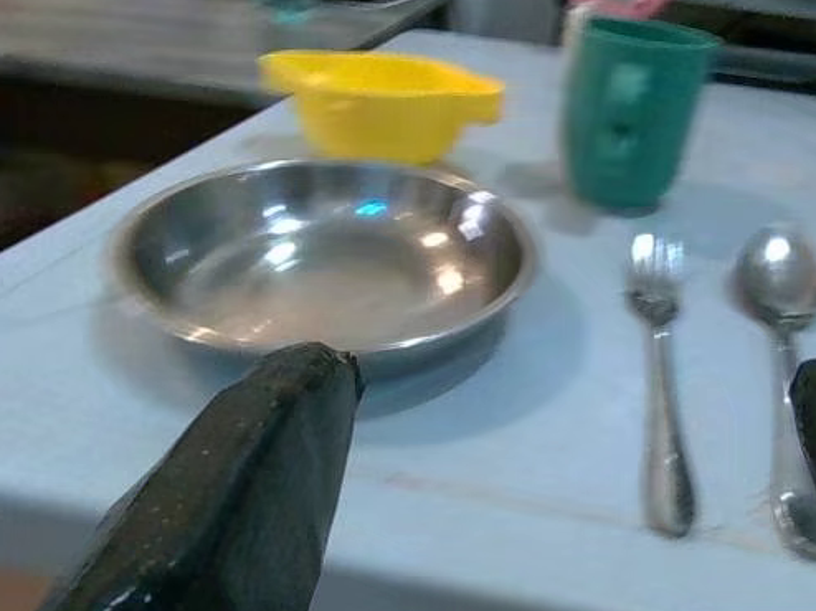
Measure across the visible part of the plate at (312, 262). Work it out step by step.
Physical span: about 14.4 cm
Opposite edges: (117, 239), (522, 287)
Apparent span = sqrt((522 - 117)^2 + (287 - 239)^2) = 408 px
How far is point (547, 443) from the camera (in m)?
0.218
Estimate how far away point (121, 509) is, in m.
0.063
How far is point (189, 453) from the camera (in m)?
0.066
